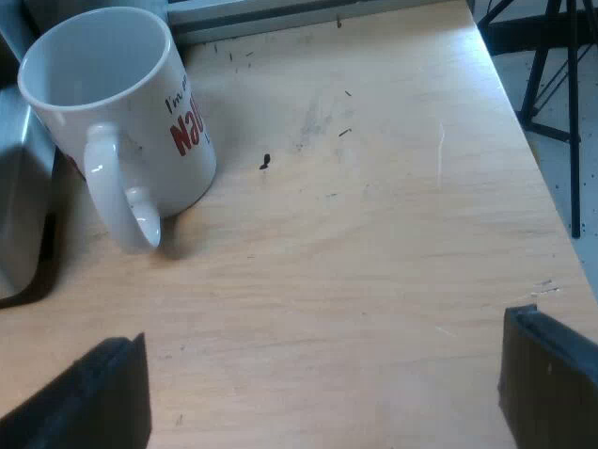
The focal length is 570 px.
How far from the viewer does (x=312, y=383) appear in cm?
27.8

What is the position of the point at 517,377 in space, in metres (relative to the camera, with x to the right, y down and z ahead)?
(0.038, 0.027, 0.099)

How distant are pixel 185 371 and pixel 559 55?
4.413 feet

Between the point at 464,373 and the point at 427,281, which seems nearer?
the point at 464,373

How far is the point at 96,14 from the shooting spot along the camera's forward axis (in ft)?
1.052

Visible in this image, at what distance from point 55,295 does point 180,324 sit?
0.079 meters

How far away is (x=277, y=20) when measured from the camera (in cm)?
43.5

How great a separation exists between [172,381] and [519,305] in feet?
0.582

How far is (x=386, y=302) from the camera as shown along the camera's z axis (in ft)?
0.974

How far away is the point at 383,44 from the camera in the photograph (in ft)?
1.371

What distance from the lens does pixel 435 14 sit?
16.92 inches

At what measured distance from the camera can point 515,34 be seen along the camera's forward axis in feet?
4.717

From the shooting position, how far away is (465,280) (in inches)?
11.73

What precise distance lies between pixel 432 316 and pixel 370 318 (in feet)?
0.101

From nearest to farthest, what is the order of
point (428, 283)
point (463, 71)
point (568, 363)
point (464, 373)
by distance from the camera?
1. point (568, 363)
2. point (464, 373)
3. point (428, 283)
4. point (463, 71)

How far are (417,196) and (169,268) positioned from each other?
0.488ft

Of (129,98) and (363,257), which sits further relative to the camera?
(363,257)

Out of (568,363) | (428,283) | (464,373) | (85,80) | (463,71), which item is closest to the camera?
(568,363)

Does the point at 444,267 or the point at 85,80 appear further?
the point at 85,80

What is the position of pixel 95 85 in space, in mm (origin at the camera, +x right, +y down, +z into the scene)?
(-119, -82, 343)

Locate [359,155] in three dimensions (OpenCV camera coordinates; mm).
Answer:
(38, -43, 360)

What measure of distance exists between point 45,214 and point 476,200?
249 mm

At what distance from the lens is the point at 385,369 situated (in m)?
0.276
